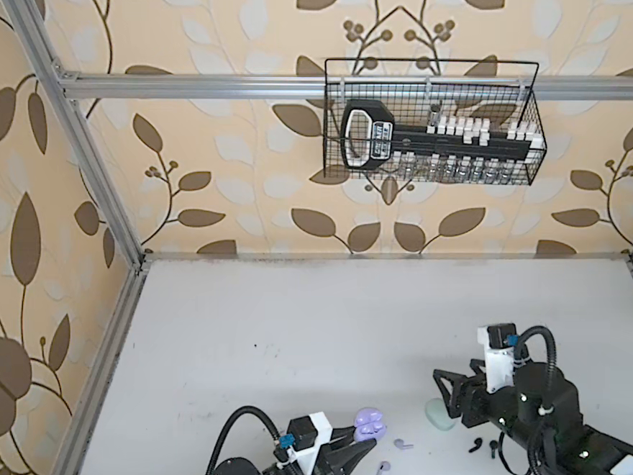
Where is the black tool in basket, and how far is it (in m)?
(371, 138), 0.854 m
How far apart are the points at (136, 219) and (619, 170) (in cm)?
104.0
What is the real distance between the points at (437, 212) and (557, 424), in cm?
66.6
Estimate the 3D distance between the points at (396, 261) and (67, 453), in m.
0.777
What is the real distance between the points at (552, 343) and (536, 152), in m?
0.401
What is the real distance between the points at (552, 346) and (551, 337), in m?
0.012
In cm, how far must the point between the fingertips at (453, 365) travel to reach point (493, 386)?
10.4
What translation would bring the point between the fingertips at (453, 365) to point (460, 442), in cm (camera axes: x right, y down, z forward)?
3.5, 15.0, 12.8
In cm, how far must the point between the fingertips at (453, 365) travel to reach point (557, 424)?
23.0
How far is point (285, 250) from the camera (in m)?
1.249
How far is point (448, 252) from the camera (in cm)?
125.2
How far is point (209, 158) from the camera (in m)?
1.064
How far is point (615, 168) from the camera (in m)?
1.080
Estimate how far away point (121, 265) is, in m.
1.234
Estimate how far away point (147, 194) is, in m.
1.132
